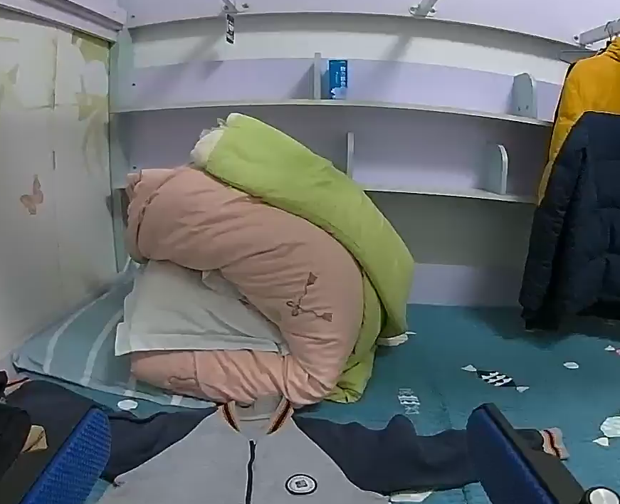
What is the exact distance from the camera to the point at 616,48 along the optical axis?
0.90m

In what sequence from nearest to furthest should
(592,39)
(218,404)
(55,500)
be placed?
(55,500)
(218,404)
(592,39)

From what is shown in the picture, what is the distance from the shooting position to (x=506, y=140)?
1.23m

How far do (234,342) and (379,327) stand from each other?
31.5cm

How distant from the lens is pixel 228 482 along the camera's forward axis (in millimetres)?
608

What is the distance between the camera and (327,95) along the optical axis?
1.19 meters

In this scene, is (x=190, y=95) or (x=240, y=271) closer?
(x=240, y=271)

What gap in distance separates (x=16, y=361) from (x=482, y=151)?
1.37 meters

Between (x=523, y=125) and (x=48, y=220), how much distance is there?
1367 millimetres

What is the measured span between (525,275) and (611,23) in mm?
804

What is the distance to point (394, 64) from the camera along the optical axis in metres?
1.24

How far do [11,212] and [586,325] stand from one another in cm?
167.0

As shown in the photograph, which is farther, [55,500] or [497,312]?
[497,312]

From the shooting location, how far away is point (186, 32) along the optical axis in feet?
4.10

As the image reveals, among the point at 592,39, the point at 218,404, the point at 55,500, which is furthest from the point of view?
the point at 592,39

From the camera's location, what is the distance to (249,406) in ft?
2.64

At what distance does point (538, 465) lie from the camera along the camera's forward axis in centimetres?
7.8

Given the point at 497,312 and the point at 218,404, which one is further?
the point at 497,312

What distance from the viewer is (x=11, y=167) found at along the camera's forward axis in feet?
2.68

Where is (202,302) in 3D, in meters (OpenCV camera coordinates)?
(-0.211, 0.097, 0.847)

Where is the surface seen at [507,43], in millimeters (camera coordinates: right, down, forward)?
(636, -675, 1203)

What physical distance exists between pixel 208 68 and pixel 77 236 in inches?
25.26

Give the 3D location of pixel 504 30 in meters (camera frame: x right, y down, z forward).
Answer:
(0.624, -0.712, 1.184)
